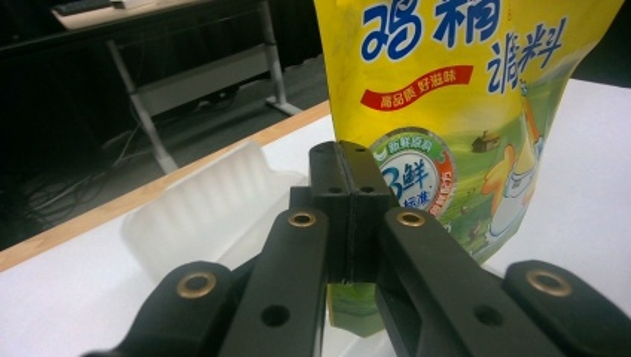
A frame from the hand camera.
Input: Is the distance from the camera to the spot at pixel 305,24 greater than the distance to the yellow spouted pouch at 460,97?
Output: Yes
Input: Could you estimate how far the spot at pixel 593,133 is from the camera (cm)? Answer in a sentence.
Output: Along the camera's viewing axis, the spot at pixel 593,133 is 38.7 centimetres out.
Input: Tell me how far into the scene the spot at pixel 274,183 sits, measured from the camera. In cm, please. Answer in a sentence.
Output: The distance from the camera to the spot at pixel 274,183 is 29.1 centimetres.
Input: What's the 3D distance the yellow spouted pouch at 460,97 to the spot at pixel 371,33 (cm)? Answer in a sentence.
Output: The real-world distance between the yellow spouted pouch at 460,97 and the spot at pixel 371,33 is approximately 3.8 centimetres.
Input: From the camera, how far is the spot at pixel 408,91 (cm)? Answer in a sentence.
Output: The spot at pixel 408,91 sits 10.1 centimetres from the camera.
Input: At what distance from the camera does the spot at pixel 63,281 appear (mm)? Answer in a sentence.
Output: The distance from the camera to the spot at pixel 63,281 is 297 millimetres.
